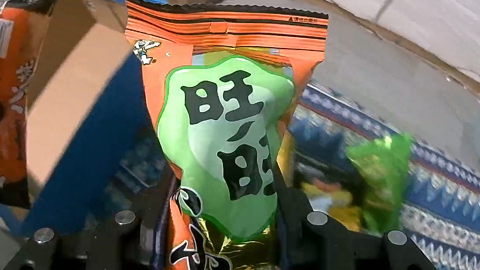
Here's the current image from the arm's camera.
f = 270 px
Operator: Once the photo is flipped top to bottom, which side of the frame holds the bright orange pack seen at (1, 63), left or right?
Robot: Left
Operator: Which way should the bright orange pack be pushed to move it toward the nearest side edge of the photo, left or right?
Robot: Left
